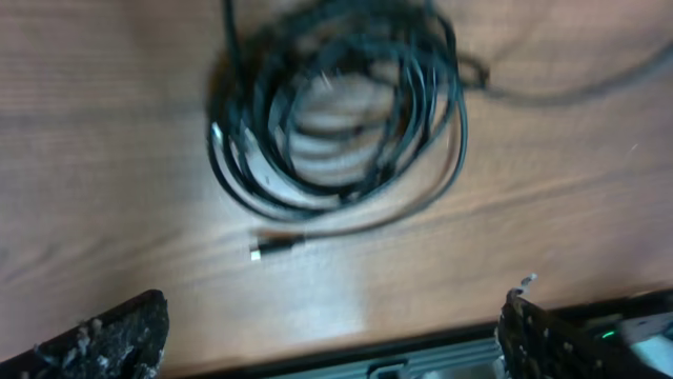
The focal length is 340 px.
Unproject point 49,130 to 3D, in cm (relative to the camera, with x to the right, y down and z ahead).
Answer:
(-15.2, -3.2, 17.9)

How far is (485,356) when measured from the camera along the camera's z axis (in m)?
0.41

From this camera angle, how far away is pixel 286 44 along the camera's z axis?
0.17 meters

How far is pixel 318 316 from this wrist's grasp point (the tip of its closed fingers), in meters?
0.25

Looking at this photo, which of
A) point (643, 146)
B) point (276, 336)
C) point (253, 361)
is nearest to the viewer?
point (643, 146)

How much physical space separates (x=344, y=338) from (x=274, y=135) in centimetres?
25.5

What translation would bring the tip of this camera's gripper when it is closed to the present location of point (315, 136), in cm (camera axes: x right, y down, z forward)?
(-1.2, -6.6, 11.3)

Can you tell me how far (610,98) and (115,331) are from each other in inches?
11.55

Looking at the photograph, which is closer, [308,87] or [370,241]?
[308,87]

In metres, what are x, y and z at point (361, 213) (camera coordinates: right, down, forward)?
(0.017, 0.017, 0.255)

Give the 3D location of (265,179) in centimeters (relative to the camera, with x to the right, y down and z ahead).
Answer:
(-4.7, -0.7, 22.1)

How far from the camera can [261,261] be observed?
0.882 feet

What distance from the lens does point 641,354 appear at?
1.426ft

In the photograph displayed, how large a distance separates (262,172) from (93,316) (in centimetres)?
20.2

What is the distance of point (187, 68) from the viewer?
172 mm

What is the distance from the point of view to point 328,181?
23.1 cm

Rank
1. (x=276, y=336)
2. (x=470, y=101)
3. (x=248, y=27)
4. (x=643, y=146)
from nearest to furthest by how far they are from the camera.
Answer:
1. (x=248, y=27)
2. (x=470, y=101)
3. (x=643, y=146)
4. (x=276, y=336)

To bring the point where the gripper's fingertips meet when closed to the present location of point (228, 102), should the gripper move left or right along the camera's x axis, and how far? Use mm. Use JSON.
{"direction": "left", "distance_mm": 58}

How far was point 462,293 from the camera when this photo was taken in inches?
13.71

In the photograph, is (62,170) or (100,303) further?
(100,303)

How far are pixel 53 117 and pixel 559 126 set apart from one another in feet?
1.01

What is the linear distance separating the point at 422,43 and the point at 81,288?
291mm

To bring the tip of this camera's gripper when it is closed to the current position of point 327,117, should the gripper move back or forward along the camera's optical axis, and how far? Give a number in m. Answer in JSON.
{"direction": "forward", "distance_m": 0.106}

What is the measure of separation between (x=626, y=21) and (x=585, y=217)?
0.567 ft

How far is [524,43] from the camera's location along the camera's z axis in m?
0.19

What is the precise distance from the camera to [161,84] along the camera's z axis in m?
0.17

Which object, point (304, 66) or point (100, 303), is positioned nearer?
point (304, 66)
